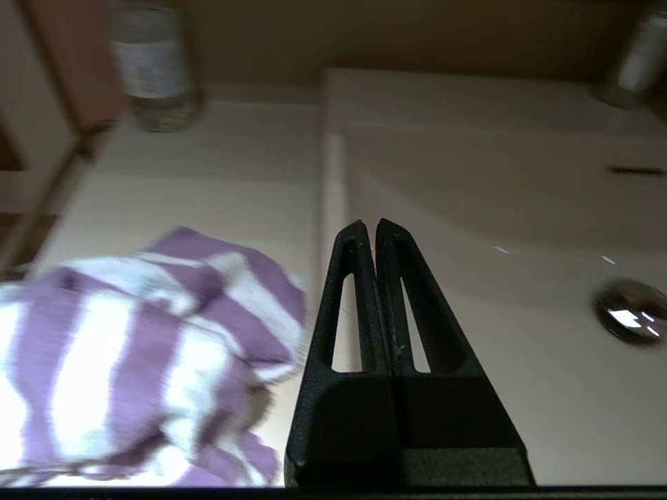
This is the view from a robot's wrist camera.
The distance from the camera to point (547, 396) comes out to 13.5 in.
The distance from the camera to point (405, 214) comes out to 17.4 in.
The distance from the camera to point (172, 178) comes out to 16.5 in.
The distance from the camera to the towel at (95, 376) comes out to 8.1 in.
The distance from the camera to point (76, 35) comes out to 18.6 in.
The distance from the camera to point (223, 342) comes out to 8.8 in.
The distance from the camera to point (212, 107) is 20.2 in.
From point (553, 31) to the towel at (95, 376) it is 20.3 in.
